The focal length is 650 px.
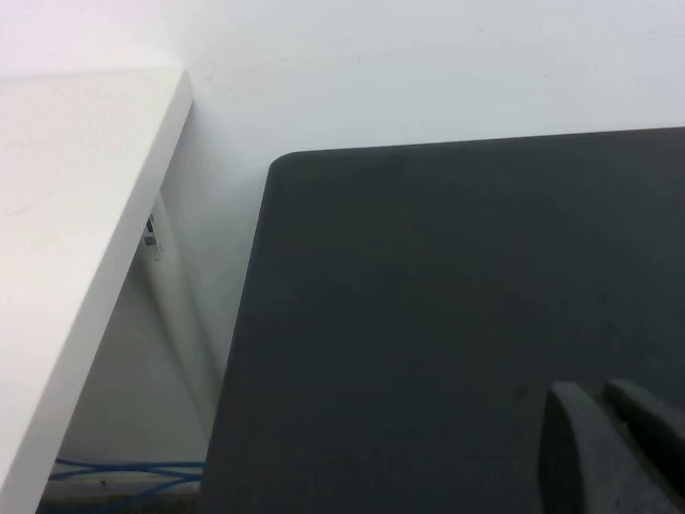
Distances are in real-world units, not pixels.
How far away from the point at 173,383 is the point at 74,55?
1.583 ft

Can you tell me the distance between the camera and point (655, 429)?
0.095 meters

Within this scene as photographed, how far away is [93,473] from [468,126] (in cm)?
89.6

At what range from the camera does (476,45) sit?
62.3 centimetres

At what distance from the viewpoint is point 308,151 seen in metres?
0.706

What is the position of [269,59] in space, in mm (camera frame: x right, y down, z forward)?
(-75, -200, 641)

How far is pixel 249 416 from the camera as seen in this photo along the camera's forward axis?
17.43 inches

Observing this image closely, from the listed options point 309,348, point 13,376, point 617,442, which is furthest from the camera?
point 309,348

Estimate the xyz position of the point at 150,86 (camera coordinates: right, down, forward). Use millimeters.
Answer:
(-187, -171, 630)

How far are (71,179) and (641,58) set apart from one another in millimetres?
524

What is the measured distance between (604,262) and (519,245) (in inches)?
2.65

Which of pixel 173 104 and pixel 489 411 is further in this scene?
pixel 173 104

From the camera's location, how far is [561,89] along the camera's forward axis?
64.9 centimetres

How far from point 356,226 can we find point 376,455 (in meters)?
0.241

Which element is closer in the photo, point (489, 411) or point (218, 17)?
point (489, 411)

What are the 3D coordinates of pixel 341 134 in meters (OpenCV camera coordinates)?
(-0.004, -0.137, 0.691)

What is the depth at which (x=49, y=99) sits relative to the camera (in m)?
0.624

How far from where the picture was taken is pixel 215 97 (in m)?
0.671

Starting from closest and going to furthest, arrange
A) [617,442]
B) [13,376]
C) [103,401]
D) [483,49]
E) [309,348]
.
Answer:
[617,442] < [13,376] < [309,348] < [483,49] < [103,401]

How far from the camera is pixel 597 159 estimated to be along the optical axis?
64.5cm

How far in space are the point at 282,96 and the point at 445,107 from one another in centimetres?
16.8

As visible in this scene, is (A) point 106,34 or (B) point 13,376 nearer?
(B) point 13,376

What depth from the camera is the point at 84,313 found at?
40.1cm
